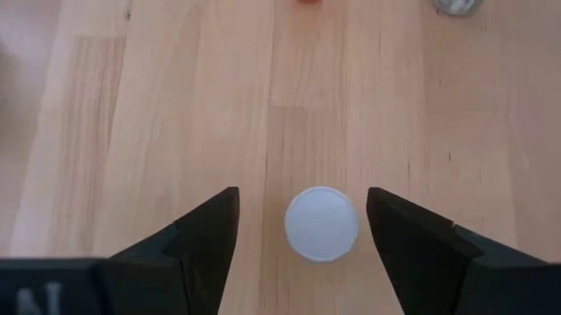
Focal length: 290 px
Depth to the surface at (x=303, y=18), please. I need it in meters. 0.182 meters
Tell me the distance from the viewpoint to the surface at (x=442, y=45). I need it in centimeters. 17.8 centimeters
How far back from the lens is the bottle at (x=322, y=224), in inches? 3.8 inches
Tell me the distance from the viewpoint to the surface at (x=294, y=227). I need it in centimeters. 9.8 centimeters
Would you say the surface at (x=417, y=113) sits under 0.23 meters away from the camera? yes
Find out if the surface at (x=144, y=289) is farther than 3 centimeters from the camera yes
